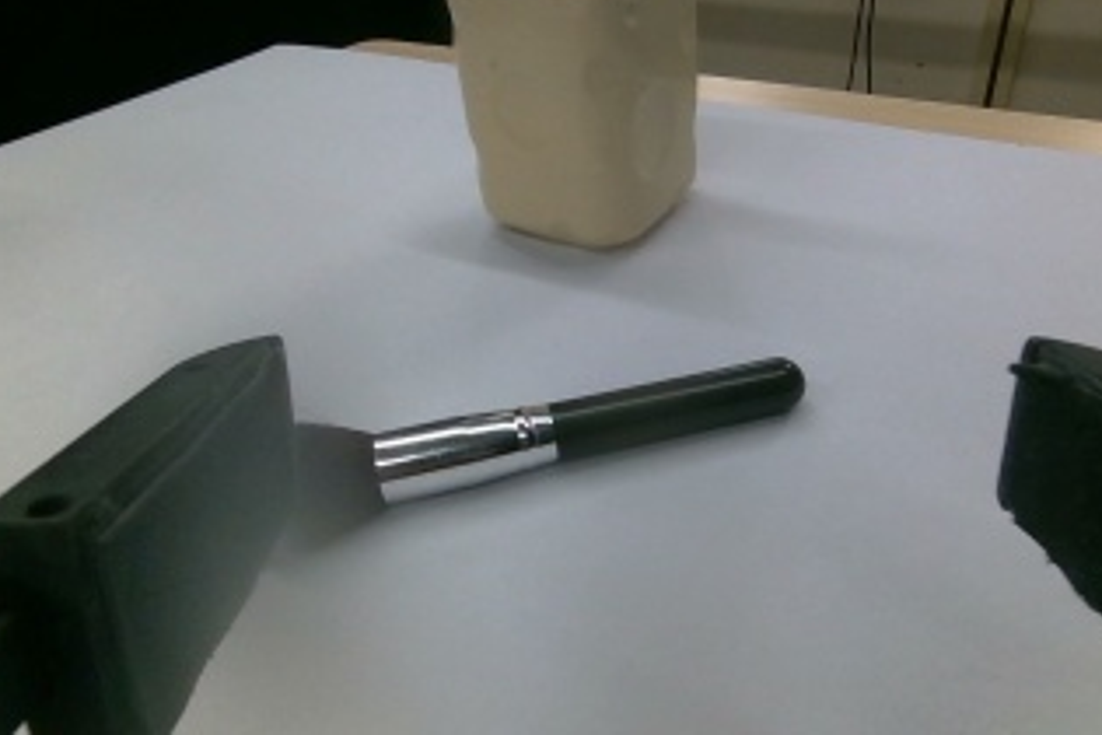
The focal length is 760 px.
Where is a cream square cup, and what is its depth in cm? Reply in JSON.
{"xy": [571, 8], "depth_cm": 26.2}
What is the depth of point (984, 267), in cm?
29.0
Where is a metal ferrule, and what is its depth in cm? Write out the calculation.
Location: (453, 453)
Endpoints: (375, 470), (550, 435)
Span in the image = √((550 − 375)² + (470 − 435)²) = 178 px
Physical span ≈ 4.9 cm
Depth = focal length × physical span / span in the image = 760 × 4.9 / 178 = 20.9 cm
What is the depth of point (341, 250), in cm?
34.8
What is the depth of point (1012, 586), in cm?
18.0
